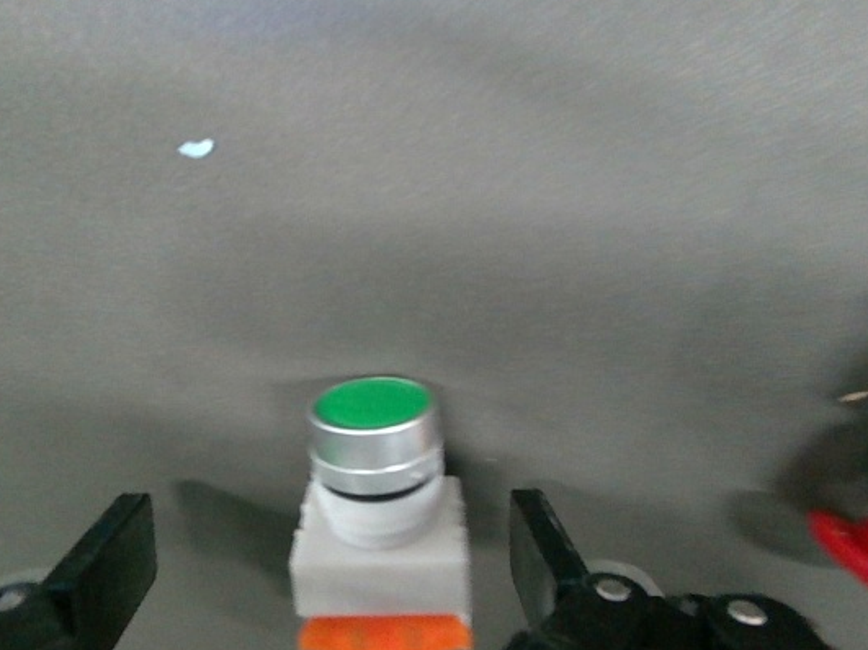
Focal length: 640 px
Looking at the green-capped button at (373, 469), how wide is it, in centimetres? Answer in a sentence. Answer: The green-capped button at (373, 469) is approximately 2.7 cm in width.
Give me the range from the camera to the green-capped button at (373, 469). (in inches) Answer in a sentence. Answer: Seen from the camera, the green-capped button at (373, 469) lies at a depth of 4.7 in.
